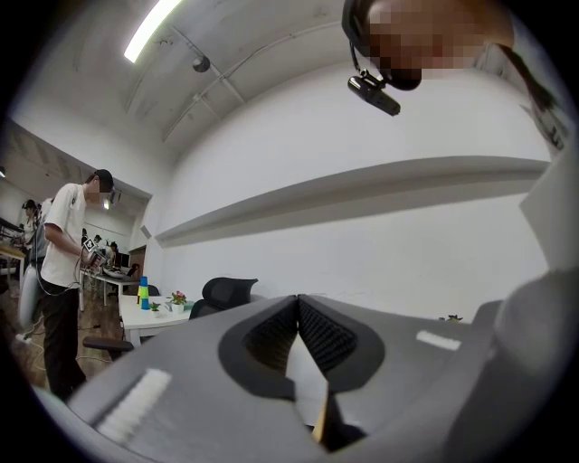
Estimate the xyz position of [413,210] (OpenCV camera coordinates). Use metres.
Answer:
(0.559, -0.092, 0.496)

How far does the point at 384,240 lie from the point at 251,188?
71.8cm

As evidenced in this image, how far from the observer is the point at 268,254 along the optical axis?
2.485ft

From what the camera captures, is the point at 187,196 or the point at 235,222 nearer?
the point at 235,222

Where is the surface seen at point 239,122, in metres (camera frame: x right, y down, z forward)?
(-0.527, -1.094, 1.119)

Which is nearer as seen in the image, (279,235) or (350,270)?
(350,270)

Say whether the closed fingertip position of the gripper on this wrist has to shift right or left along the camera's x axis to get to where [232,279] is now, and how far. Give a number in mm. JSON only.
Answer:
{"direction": "left", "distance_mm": 314}

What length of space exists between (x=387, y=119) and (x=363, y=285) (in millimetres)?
813

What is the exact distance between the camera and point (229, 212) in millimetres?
876

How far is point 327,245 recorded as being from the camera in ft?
2.082

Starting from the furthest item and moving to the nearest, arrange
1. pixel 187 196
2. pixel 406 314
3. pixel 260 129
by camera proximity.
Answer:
pixel 187 196 → pixel 260 129 → pixel 406 314

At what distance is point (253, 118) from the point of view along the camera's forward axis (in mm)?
1015

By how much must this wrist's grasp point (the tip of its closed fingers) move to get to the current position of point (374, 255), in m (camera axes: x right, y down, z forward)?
(0.355, 0.056, 0.424)

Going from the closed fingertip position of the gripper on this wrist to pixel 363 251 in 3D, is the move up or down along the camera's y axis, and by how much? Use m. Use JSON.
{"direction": "down", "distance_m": 0.042}

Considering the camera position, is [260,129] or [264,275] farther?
[260,129]

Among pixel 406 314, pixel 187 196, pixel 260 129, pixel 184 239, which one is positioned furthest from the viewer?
pixel 184 239

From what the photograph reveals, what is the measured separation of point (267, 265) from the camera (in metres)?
0.743

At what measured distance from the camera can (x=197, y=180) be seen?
112.5cm

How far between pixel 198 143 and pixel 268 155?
1.664m

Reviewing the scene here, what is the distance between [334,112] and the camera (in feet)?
2.087

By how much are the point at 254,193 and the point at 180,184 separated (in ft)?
4.625

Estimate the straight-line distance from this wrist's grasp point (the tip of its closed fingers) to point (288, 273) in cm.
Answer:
59.6

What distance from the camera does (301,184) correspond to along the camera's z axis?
60.9cm

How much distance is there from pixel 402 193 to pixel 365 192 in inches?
7.18

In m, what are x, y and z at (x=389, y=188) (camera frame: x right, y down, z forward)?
(0.476, -0.203, 0.564)

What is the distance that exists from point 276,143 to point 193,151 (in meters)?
1.658

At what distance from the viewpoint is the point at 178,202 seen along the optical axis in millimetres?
1226
